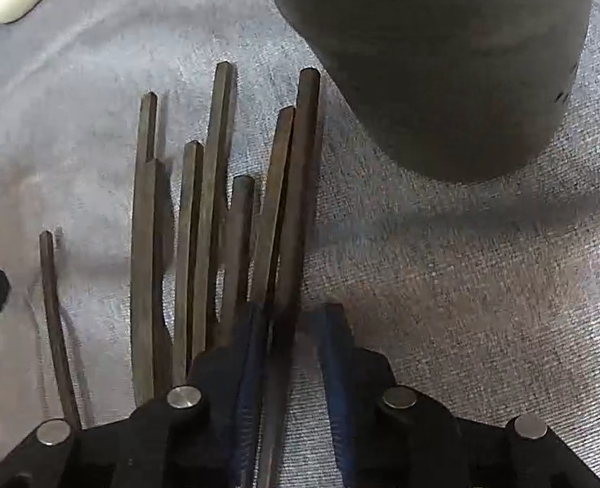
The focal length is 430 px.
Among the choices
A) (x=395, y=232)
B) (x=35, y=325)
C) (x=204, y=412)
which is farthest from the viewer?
(x=35, y=325)

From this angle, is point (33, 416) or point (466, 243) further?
point (33, 416)

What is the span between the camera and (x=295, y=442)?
12.6 cm

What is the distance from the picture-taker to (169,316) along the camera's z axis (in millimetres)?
156

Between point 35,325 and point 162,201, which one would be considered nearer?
point 162,201

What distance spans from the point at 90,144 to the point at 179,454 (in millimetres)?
181

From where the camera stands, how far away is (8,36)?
1.014 ft

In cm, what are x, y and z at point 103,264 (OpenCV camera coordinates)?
(-8.6, 1.0, 17.6)

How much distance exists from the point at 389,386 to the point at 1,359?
0.23 m

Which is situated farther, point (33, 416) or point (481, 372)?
point (33, 416)

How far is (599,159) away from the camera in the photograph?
104mm

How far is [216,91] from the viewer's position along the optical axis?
0.540 ft

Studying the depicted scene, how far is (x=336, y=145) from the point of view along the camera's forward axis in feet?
0.46

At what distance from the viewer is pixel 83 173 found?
0.20 metres

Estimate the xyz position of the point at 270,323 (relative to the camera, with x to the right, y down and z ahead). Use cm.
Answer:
(-0.9, 2.5, 13.4)

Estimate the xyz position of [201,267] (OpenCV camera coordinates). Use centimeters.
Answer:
(-3.4, 0.9, 14.9)

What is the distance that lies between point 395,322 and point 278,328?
3.7cm

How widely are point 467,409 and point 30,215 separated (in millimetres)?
234

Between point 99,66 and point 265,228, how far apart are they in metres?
0.16

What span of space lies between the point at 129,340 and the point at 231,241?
5.8cm

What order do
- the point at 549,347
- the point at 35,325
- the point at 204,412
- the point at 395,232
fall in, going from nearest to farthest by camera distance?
the point at 204,412
the point at 549,347
the point at 395,232
the point at 35,325

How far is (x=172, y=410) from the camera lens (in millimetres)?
74

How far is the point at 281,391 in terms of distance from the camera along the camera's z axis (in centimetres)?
13.2
